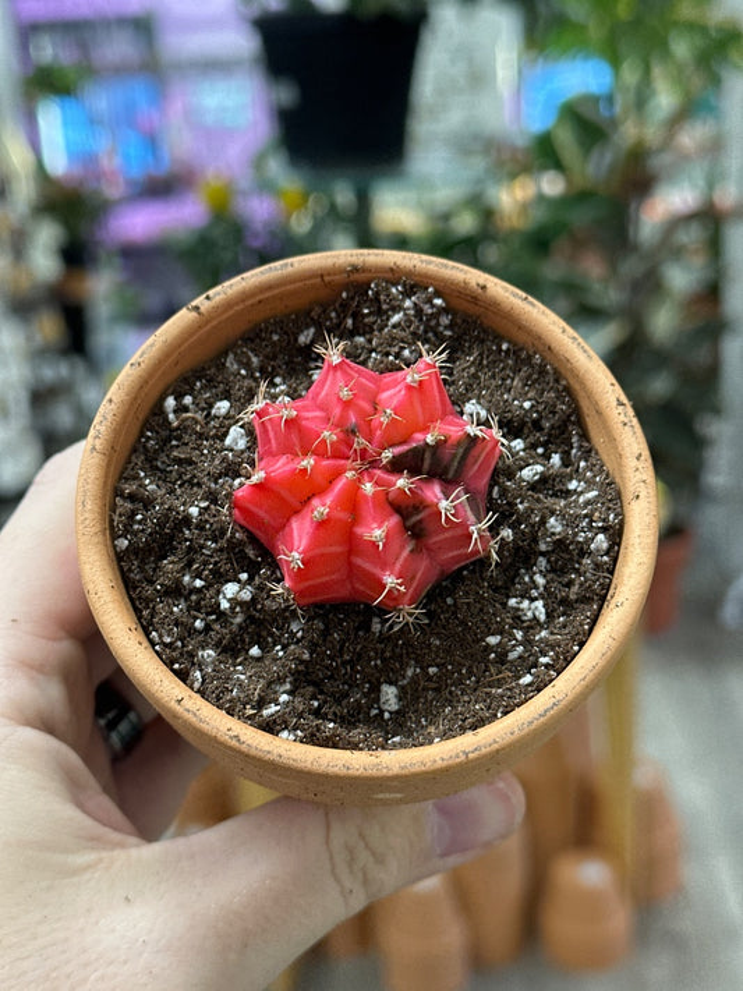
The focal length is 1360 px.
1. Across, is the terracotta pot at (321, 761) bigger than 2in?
yes
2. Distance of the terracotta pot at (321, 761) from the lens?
I'd estimate 20.3cm.
